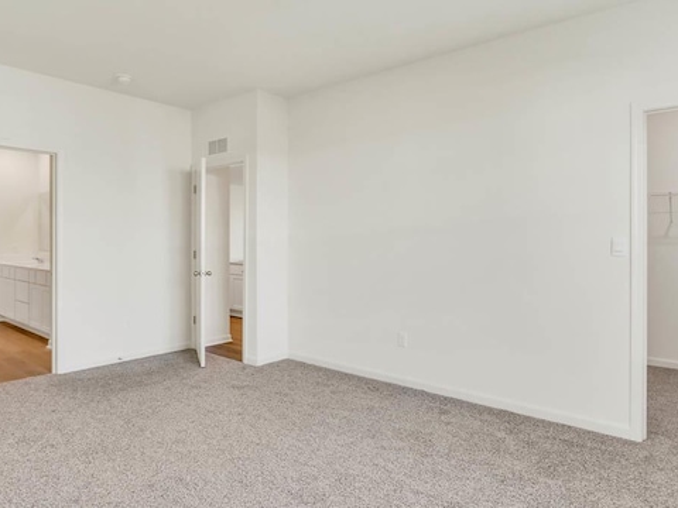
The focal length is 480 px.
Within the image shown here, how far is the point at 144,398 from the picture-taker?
369 cm

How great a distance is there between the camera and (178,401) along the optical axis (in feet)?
11.9

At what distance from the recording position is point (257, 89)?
4.65 metres

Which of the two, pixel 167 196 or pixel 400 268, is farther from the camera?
pixel 167 196

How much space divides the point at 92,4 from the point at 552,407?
3.94 m

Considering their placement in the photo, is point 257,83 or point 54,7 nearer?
point 54,7

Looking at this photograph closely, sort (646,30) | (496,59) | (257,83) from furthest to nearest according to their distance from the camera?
1. (257,83)
2. (496,59)
3. (646,30)

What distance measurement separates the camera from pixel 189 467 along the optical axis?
8.42 feet

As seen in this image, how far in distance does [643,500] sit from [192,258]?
15.0ft

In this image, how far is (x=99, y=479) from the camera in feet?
8.02

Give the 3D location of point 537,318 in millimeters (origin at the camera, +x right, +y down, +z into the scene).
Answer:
(1363, 441, 3300)

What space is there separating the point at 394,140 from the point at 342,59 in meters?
0.77

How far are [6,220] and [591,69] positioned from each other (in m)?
7.86

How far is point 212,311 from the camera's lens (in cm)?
562

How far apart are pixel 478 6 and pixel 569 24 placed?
0.66m

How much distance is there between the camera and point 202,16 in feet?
10.4

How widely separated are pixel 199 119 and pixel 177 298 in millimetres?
1979

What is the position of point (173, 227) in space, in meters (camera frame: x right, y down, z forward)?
(-1.81, -0.28, 5.30)

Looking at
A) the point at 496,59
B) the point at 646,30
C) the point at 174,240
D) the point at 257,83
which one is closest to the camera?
the point at 646,30

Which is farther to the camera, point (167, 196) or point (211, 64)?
point (167, 196)

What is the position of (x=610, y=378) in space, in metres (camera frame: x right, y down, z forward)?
(1.70, 0.78, 3.00)

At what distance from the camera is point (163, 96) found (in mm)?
4890

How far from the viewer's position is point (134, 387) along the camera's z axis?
13.1ft
